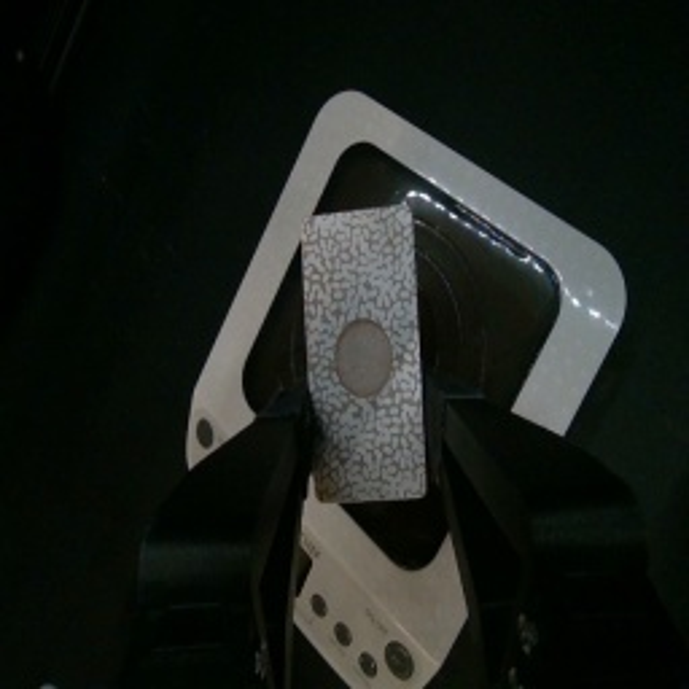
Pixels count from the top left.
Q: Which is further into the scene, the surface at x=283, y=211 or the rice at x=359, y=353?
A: The surface at x=283, y=211, I'd say.
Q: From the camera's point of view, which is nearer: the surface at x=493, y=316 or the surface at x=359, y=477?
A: The closer one is the surface at x=359, y=477.
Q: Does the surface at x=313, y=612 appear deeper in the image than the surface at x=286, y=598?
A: yes
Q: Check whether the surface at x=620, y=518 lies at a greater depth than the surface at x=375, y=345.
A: no
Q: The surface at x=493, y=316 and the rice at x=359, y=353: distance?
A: Roughly 8.9 centimeters in a straight line.
